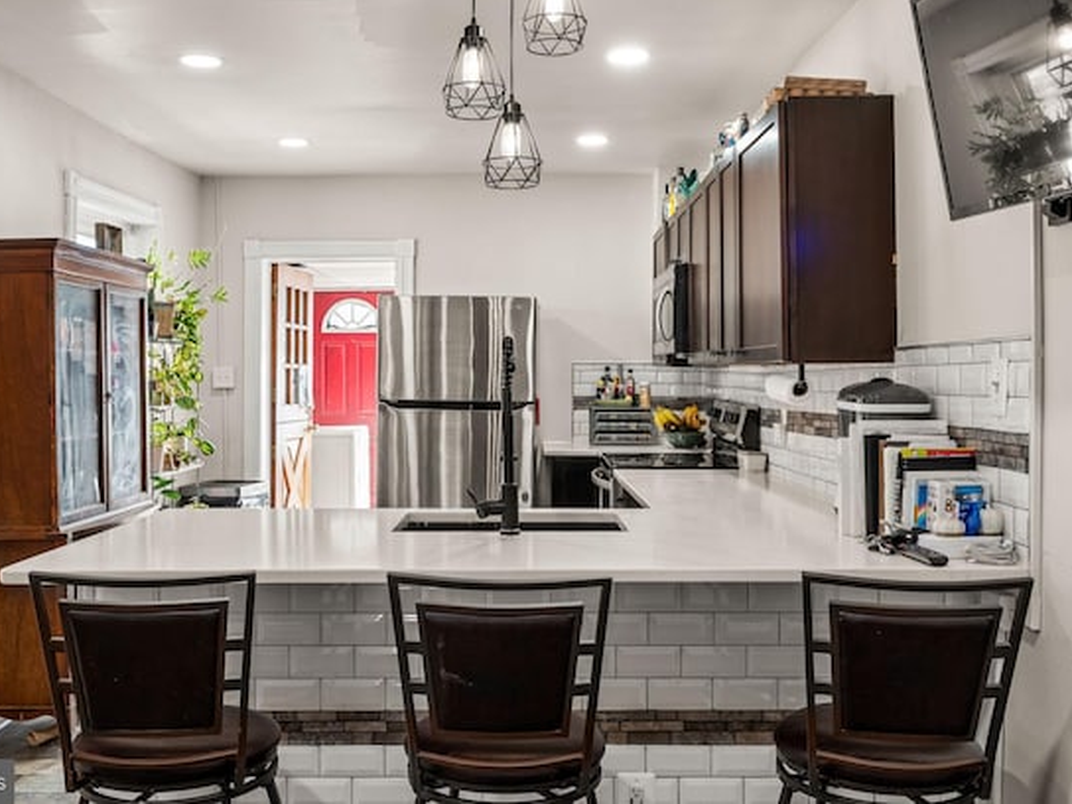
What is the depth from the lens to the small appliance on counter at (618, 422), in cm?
560.5
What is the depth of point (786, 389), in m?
3.471
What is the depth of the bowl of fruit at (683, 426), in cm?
519.9
